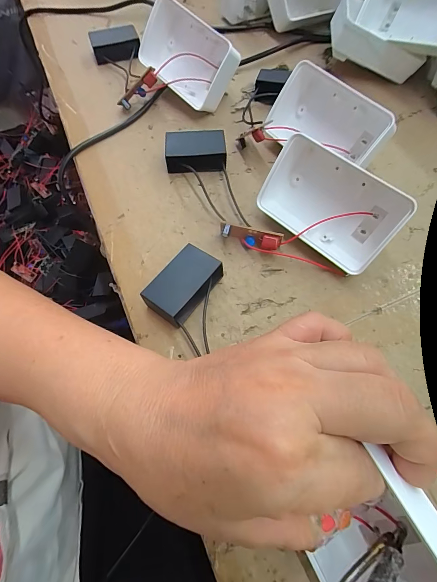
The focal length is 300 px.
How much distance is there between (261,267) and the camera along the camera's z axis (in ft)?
0.706

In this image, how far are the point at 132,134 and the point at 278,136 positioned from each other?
132 millimetres

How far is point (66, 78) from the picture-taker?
1.030ft

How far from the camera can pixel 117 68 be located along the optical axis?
0.313m

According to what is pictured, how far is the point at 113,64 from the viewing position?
31.8cm

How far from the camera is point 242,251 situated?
22.2 cm

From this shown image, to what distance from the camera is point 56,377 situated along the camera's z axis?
13.7 cm

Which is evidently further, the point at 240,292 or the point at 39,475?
the point at 39,475

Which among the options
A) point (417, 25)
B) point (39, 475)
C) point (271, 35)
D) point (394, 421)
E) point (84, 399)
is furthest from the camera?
point (271, 35)

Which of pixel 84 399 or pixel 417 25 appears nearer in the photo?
pixel 84 399

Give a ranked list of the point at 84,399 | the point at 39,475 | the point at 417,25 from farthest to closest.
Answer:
1. the point at 417,25
2. the point at 39,475
3. the point at 84,399

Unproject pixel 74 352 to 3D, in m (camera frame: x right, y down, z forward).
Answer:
(-0.069, 0.029, 0.145)

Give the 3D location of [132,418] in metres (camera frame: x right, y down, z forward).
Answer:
(-0.035, 0.051, 0.122)

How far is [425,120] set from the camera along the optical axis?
0.930 feet

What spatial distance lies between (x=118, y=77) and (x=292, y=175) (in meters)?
0.229

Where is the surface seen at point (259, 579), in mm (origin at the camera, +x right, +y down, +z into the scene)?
(20, 137, 144)

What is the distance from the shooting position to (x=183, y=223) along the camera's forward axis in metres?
0.232

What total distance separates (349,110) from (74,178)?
529 mm

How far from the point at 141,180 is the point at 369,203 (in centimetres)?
17.5

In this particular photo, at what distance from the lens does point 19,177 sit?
646 mm

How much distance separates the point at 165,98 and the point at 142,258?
0.179 meters

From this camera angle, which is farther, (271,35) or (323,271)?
(271,35)

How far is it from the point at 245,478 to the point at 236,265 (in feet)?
0.479
